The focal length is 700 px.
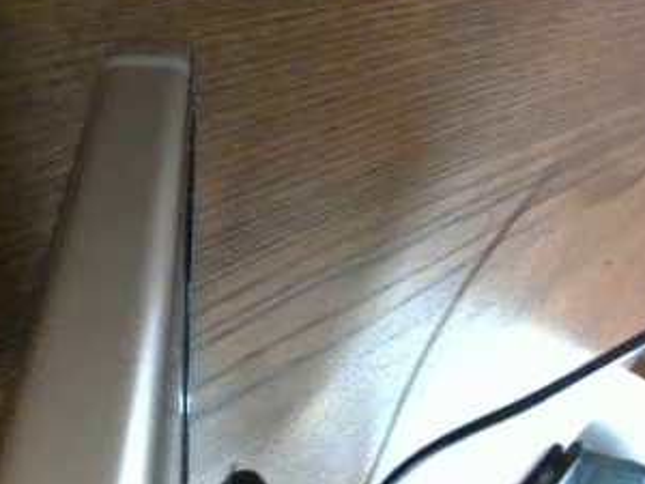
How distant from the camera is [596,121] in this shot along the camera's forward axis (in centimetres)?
27.4

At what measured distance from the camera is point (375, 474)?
0.254 metres

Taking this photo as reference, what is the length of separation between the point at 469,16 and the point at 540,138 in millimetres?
84

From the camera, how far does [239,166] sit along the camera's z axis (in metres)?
0.115

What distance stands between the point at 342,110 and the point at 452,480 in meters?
0.285

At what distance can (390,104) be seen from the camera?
0.482 ft

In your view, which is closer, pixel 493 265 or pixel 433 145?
pixel 433 145

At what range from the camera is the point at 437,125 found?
0.169 metres

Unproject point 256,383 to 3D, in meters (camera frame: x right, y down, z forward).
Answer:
(-0.015, 0.031, 0.152)

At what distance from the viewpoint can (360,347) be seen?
0.622ft

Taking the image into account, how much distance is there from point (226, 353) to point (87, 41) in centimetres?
7.3

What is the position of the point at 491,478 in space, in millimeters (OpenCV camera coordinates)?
(104, 150, 464)

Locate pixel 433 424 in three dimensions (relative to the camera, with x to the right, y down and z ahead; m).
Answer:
(0.042, 0.072, 0.285)

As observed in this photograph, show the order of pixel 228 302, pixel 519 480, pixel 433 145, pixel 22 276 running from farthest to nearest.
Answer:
pixel 519 480
pixel 433 145
pixel 228 302
pixel 22 276

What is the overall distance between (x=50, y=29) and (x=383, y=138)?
86 millimetres

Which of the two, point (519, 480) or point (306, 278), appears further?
point (519, 480)

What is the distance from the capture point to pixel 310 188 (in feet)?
0.446

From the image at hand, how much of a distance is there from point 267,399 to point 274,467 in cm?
3.0

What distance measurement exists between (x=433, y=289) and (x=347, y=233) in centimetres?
6.7

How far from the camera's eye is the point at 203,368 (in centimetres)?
13.2

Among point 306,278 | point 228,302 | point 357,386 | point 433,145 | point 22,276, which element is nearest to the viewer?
point 22,276

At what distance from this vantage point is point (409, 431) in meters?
0.263

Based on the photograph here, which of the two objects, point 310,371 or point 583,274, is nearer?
point 310,371
